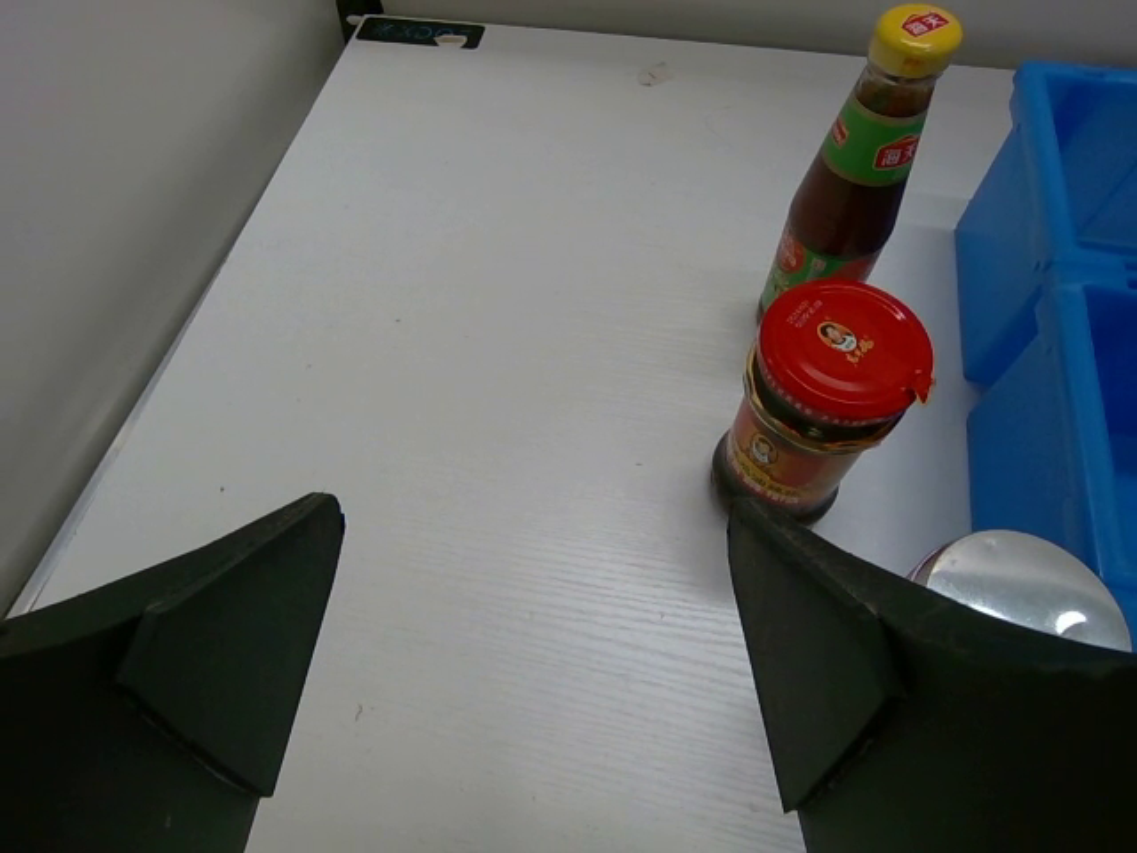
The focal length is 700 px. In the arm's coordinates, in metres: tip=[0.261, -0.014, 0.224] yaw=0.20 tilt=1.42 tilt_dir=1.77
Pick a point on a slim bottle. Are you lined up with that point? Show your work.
Slim bottle: pixel (846, 203)
Spot straight below the gripper: (545, 696)
Error right in the picture ~ 0.143 m
Error up in the picture ~ 0.204 m
Picture right, in the arm's axes = (cos(yaw), sin(yaw)) = (cos(0.20), sin(0.20)) = (0.980, 0.199)
Picture up, in the arm's axes = (-sin(yaw), cos(yaw)) = (-0.199, 0.980)
Move = error right * picture right + error up * picture up = 0.143 * (0.980, 0.199) + 0.204 * (-0.199, 0.980) = (0.100, 0.228) m
New position = tip + move = (0.261, -0.014) + (0.100, 0.228) = (0.361, 0.214) m
Distance to move = sqrt(0.100**2 + 0.228**2) = 0.249 m
Lined up (within 0.02 m)? 0.249 >= 0.02, so no
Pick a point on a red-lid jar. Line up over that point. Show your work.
Red-lid jar: pixel (839, 365)
Spot straight below the gripper: (545, 696)
Error right in the picture ~ 0.111 m
Error up in the picture ~ 0.094 m
Picture right, in the arm's axes = (cos(yaw), sin(yaw)) = (cos(0.20), sin(0.20)) = (0.980, 0.199)
Picture up, in the arm's axes = (-sin(yaw), cos(yaw)) = (-0.199, 0.980)
Move = error right * picture right + error up * picture up = 0.111 * (0.980, 0.199) + 0.094 * (-0.199, 0.980) = (0.090, 0.114) m
New position = tip + move = (0.261, -0.014) + (0.090, 0.114) = (0.351, 0.100) m
Distance to move = sqrt(0.090**2 + 0.114**2) = 0.145 m
Lined up to begin with (within 0.02 m)? 0.145 >= 0.02, so no
